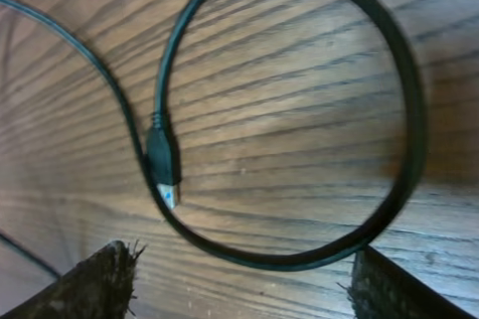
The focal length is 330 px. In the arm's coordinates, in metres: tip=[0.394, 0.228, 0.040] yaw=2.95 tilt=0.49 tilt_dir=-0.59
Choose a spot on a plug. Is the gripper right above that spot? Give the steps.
Plug: pixel (163, 151)
Going straight down, the gripper lands at: (298, 198)
Error right in the picture: about -0.070 m
Error up in the picture: about 0.012 m
Picture right, in the arm's axes = (cos(yaw), sin(yaw)) = (cos(2.95), sin(2.95)) = (-0.982, 0.190)
Picture up, in the arm's axes = (-sin(yaw), cos(yaw)) = (-0.190, -0.982)
Move = error right * picture right + error up * picture up = -0.070 * (-0.982, 0.190) + 0.012 * (-0.190, -0.982) = (0.066, -0.025) m
New position = tip + move = (0.394, 0.228) + (0.066, -0.025) = (0.460, 0.203) m
Distance to move = sqrt(0.066^2 + (-0.025)^2) = 0.071 m
Lined up (within 0.02 m)? 0.071 >= 0.02, so no
